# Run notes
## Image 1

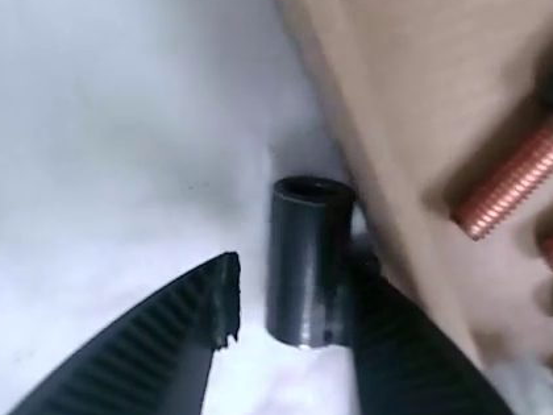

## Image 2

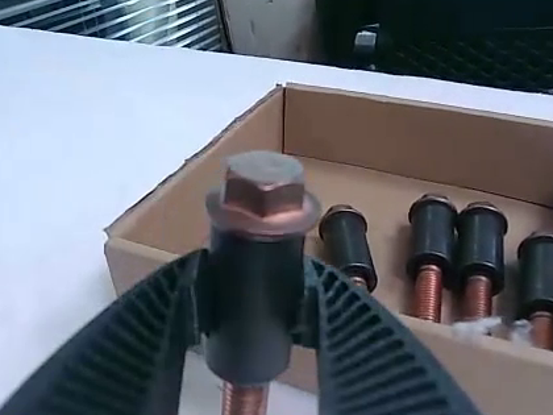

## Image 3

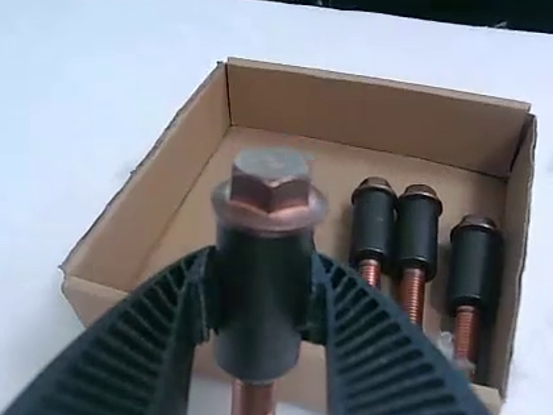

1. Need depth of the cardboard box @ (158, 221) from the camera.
approx. 29.6 centimeters
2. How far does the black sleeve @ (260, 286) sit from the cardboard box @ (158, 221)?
approx. 18.4 centimeters
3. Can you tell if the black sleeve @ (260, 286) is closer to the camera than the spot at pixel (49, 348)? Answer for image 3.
yes
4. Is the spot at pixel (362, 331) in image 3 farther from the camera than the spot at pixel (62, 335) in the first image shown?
no
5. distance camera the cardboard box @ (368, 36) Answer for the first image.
approx. 11.0 centimeters
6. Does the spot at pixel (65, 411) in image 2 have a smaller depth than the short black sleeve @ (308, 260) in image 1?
yes
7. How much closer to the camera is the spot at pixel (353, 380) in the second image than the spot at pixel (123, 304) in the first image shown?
3.5 centimeters
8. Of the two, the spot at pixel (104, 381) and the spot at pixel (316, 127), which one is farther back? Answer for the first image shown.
the spot at pixel (316, 127)
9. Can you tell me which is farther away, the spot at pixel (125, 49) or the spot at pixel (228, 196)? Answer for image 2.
the spot at pixel (125, 49)
